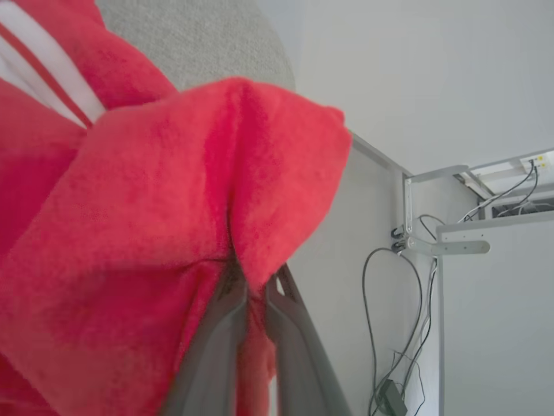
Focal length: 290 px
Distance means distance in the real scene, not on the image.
How far do you reckon the point at column 182, row 23 is from the point at column 202, row 21? A rough figure will do.
1 inch
Camera-to-point at column 187, row 23 range?
[a] 13 inches [b] 8 inches
[b] 8 inches
What's the distance from my viewpoint to the point at column 182, row 23?
[a] 3 inches [b] 7 inches [c] 16 inches
[b] 7 inches
Give the depth of the point at column 197, row 53 relative to the camera.
[a] 8 inches [b] 13 inches [c] 23 inches [d] 4 inches
[a] 8 inches
